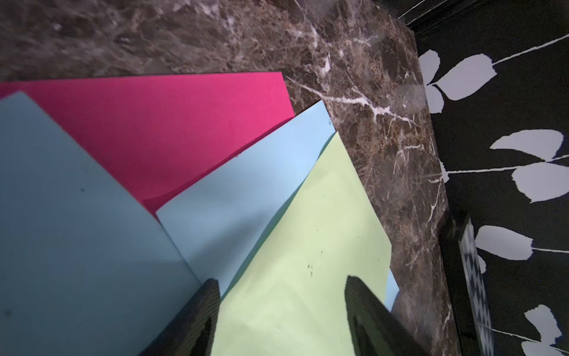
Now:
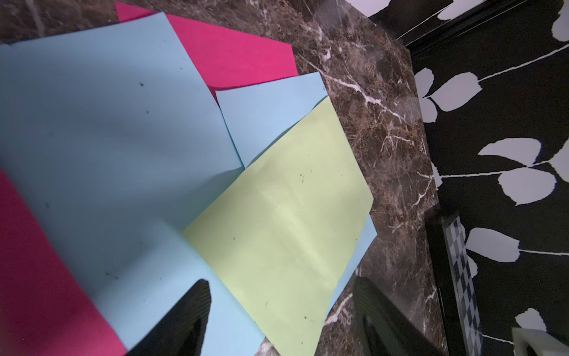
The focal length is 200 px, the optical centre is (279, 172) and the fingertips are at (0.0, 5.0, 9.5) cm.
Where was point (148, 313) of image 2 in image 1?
out of view
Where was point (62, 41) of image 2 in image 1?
out of view
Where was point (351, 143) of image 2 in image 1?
[362, 181]
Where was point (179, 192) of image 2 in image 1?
out of view
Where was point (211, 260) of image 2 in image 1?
out of view
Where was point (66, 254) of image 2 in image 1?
out of view
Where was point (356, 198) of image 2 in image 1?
[376, 257]
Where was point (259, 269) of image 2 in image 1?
out of view
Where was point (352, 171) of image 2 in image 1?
[369, 225]
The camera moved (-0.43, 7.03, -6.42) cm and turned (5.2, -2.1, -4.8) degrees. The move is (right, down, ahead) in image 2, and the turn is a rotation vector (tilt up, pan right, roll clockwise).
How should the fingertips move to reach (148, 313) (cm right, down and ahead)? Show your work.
In image 1: out of view, so can't triangulate
Depth by eye ≈ 10.8 cm
Right of the camera ≈ -7.1 cm
Down from the camera ≈ 7.1 cm
Offset = (right, down, depth) - fingertips = (-7.1, 7.1, 10.8) - (0.0, 5.0, 9.5) = (-7.1, 2.1, 1.3) cm
Between the fingers? no
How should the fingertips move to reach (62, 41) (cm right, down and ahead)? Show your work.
In image 1: out of view, so can't triangulate
Depth by eye ≈ 10.1 cm
Right of the camera ≈ -11.1 cm
Down from the camera ≈ -6.3 cm
Offset = (right, down, depth) - fingertips = (-11.1, -6.3, 10.1) - (0.0, 5.0, 9.5) = (-11.1, -11.3, 0.6) cm
Between the fingers? no
